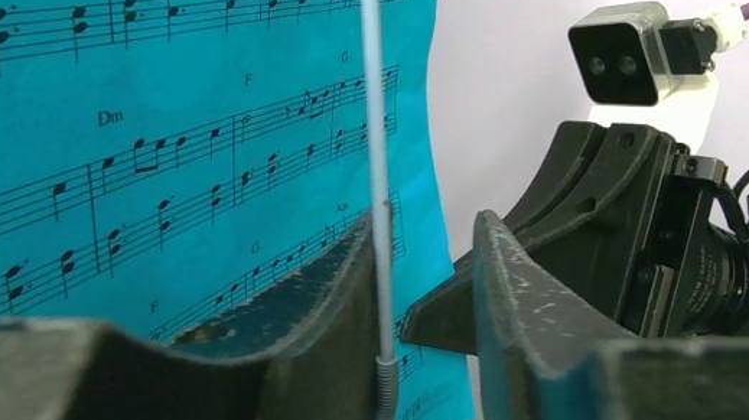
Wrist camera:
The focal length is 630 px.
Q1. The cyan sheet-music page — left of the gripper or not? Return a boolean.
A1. True

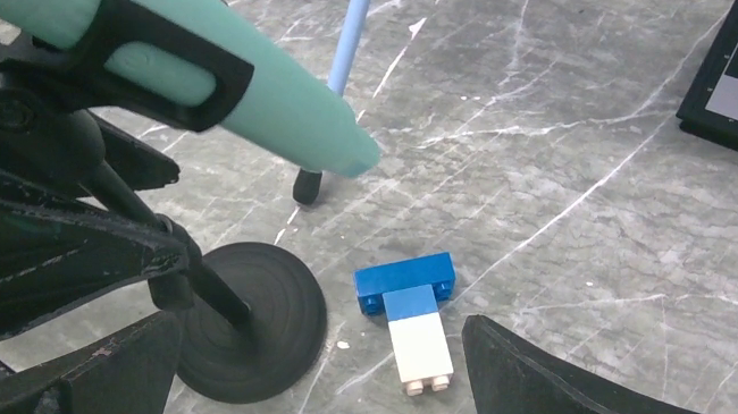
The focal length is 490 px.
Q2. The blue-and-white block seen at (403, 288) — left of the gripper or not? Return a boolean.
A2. False

